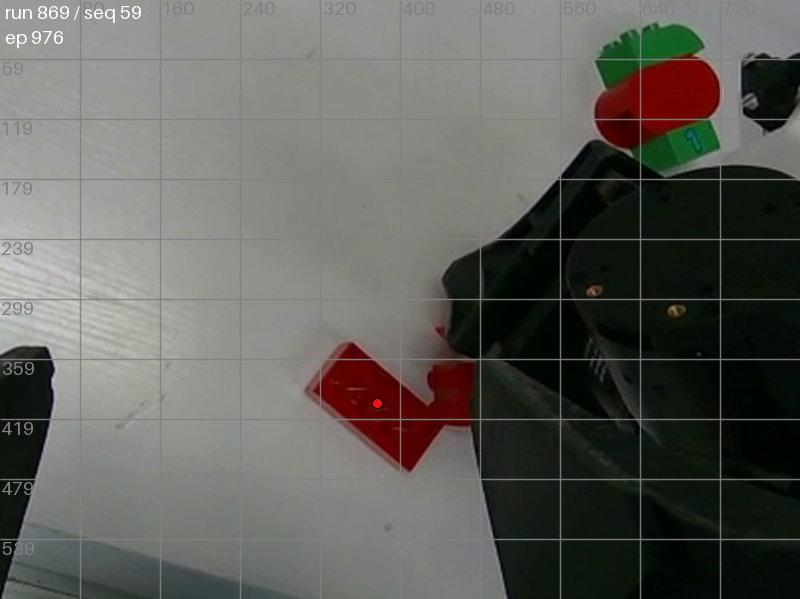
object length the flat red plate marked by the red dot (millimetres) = 67
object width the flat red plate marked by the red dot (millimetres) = 31
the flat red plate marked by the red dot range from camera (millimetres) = 382
